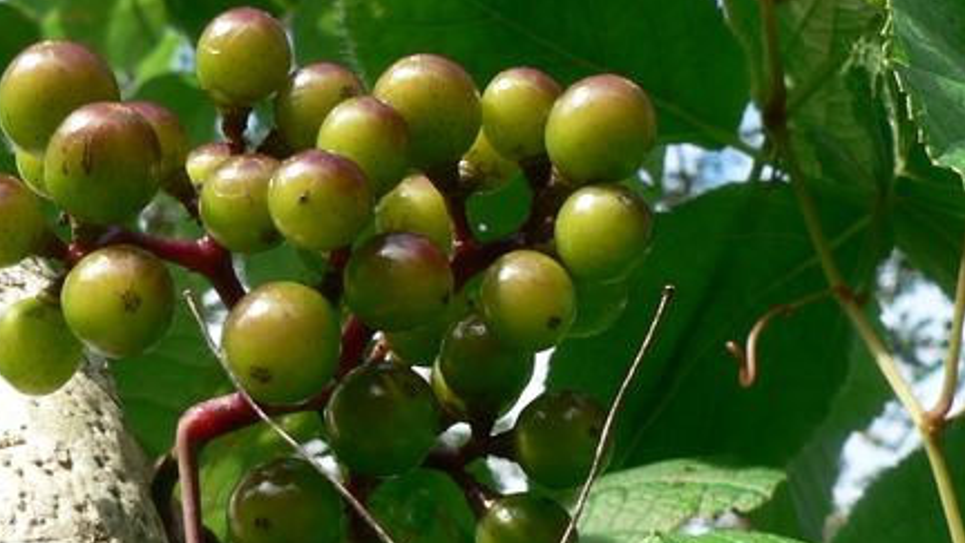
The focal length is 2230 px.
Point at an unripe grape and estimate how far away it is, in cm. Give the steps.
Pixel: (282, 343)
Opposite edges: (278, 403), (284, 280)
Apparent size = sqrt((284 - 278)**2 + (403 - 280)**2) = 123 px
Physical size ~ 1.5 cm
Depth = focal length * physical size / apparent size = 2230 * 1.5 / 123 = 27.2 cm
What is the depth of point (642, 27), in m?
0.405
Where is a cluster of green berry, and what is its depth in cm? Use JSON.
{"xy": [371, 244], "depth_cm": 28.0}
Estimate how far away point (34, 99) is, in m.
0.291
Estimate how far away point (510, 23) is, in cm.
39.7
